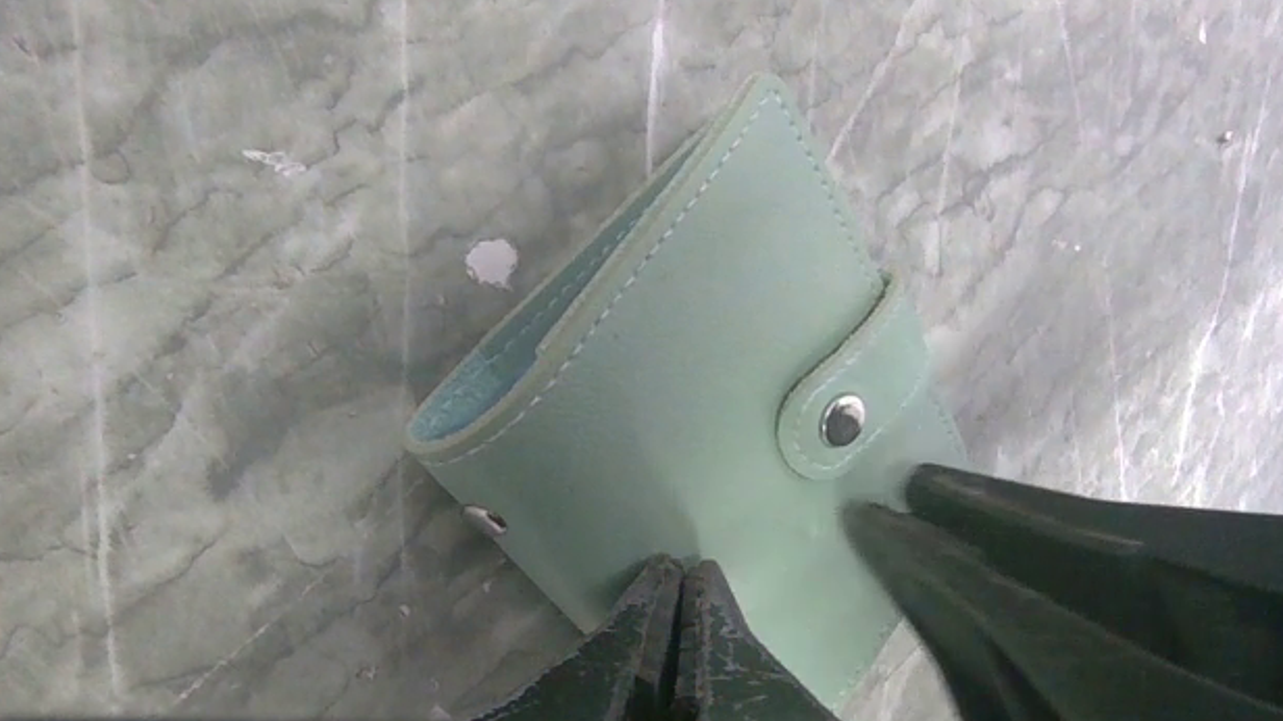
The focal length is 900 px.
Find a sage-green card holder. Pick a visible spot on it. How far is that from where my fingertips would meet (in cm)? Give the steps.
Where the fingertips would meet: pixel (683, 576), depth ≈ 14.9 cm
Sage-green card holder: pixel (688, 401), depth ≈ 13.3 cm
Forward = object depth − fingertip depth = 13.3 − 14.9 = -1.6 cm
Right of the fingertips ≈ 0.1 cm
Down from the fingertips ≈ -2.8 cm
Distance = √(forward² + right² + down²) = √((-1.6)² + 0.1² + (-2.8)²) = 3.2 cm
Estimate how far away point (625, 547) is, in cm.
13.5
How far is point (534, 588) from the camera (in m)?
0.143
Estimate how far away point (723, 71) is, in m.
0.146
